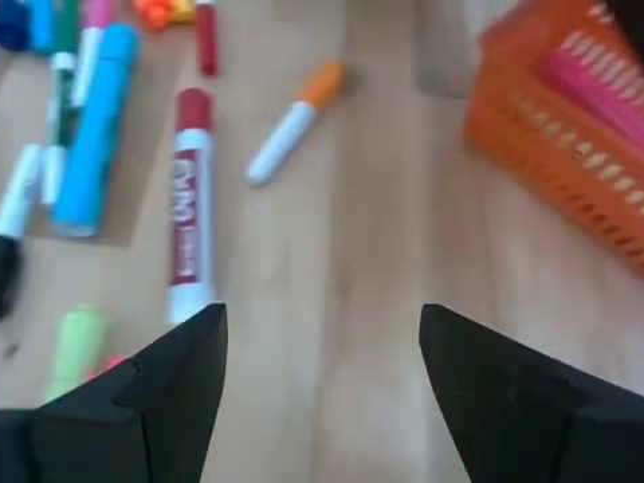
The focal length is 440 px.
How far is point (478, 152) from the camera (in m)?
0.227
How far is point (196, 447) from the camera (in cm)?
8.1
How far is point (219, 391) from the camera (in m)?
0.095
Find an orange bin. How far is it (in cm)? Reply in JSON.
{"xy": [640, 208], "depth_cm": 17.5}
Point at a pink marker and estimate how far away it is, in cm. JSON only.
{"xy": [101, 20], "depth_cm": 23.5}
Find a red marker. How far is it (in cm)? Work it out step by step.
Location: (191, 290)
Edges: (172, 206), (211, 206)
Size in pixels = 211 − 172 = 39 px
Physical size ≈ 1.6 cm
Distance = focal length × physical size / size in pixels = 440 × 1.6 / 39 = 18.1 cm
